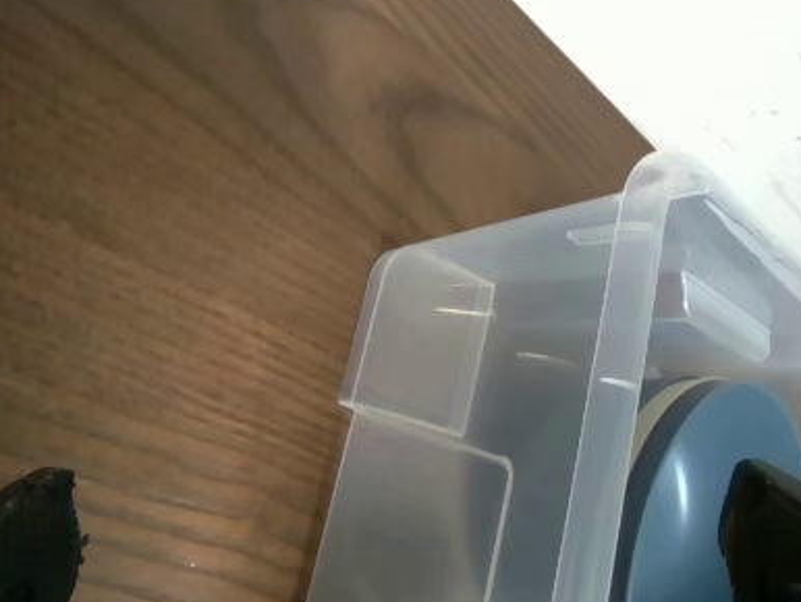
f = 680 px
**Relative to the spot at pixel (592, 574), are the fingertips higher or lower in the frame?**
higher

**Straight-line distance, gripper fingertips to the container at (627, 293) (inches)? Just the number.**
4.4

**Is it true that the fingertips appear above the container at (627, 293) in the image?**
no

